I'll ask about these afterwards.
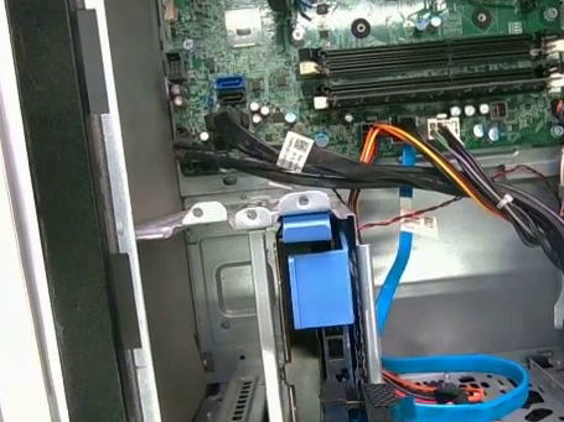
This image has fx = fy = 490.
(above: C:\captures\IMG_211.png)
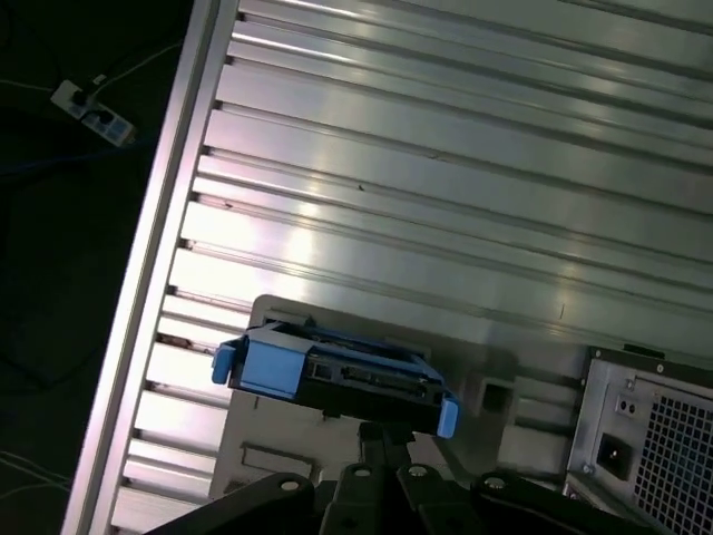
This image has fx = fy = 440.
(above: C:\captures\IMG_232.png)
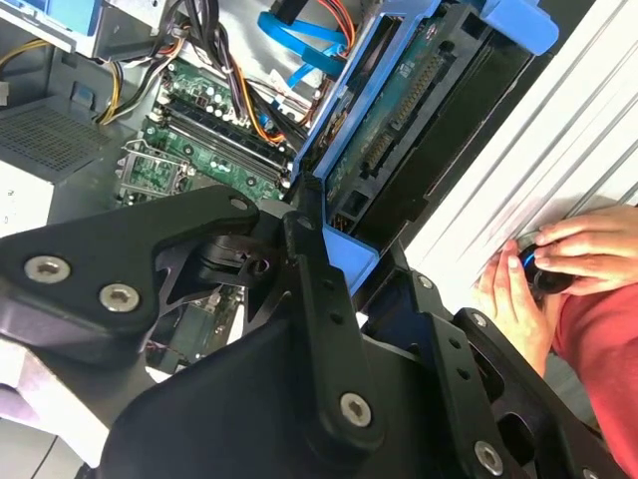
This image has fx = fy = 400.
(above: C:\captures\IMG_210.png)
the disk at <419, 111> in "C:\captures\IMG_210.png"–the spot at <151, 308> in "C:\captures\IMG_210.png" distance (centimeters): 8.9
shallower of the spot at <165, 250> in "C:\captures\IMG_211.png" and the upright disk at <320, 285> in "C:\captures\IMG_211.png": upright disk at <320, 285> in "C:\captures\IMG_211.png"
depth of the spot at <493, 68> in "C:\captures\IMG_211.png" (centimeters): 29.5
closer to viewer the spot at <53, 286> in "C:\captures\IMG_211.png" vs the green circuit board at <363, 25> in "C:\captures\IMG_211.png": spot at <53, 286> in "C:\captures\IMG_211.png"
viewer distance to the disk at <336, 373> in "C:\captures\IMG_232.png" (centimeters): 20.6
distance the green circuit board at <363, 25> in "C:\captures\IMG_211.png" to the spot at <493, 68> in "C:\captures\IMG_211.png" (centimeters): 8.5
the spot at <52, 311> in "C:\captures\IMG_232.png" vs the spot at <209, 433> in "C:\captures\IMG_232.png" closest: spot at <209, 433> in "C:\captures\IMG_232.png"
